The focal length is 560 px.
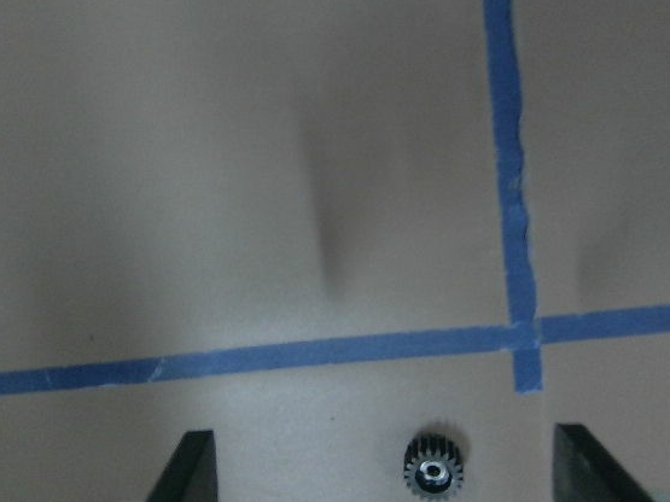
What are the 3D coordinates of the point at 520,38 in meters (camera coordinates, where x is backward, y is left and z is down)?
(-0.178, -0.060, -0.069)

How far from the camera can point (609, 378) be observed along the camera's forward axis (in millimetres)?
198

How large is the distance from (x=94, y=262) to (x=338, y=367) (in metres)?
0.102

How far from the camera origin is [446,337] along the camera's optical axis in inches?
7.99

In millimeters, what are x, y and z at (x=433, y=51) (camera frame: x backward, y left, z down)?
(-183, -33, -66)

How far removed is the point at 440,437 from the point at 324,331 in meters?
0.059

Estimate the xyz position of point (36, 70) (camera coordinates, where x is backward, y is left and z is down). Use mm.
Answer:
(-204, 109, -66)

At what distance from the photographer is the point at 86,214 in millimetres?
213

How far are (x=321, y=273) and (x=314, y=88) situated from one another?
6.5 cm

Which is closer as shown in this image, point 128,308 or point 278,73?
point 278,73

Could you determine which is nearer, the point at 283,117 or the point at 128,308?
the point at 283,117

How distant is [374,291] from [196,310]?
2.70 inches

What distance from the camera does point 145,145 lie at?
8.03 inches

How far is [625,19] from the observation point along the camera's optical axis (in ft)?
0.567

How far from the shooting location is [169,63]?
196 mm

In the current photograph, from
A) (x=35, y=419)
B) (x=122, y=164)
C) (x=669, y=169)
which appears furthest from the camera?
(x=35, y=419)

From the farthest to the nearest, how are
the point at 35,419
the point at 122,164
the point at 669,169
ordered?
the point at 35,419 > the point at 122,164 > the point at 669,169

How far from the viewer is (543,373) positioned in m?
0.201

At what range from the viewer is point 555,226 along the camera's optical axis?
0.189m

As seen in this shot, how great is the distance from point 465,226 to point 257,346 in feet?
0.293

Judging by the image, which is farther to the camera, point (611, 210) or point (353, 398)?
point (353, 398)

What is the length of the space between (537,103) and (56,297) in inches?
7.57

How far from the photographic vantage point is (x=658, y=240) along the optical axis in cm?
18.6
